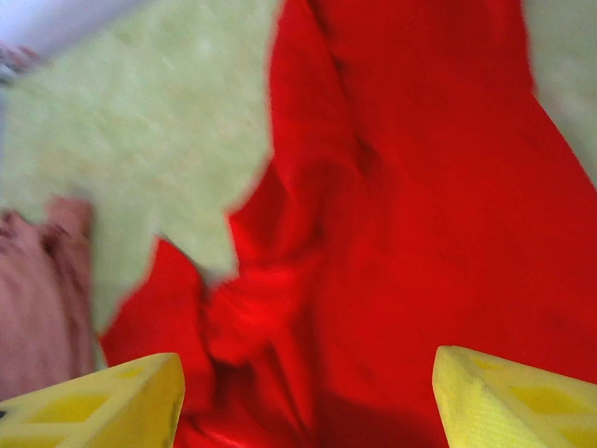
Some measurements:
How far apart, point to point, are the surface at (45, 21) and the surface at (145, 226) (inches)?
14.2 in
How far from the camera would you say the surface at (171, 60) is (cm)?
36.5 cm
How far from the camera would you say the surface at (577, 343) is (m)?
0.175 m
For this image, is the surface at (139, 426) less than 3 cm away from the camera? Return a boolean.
false
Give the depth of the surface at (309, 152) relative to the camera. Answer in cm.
22.4 cm
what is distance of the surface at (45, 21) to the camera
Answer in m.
0.489 m
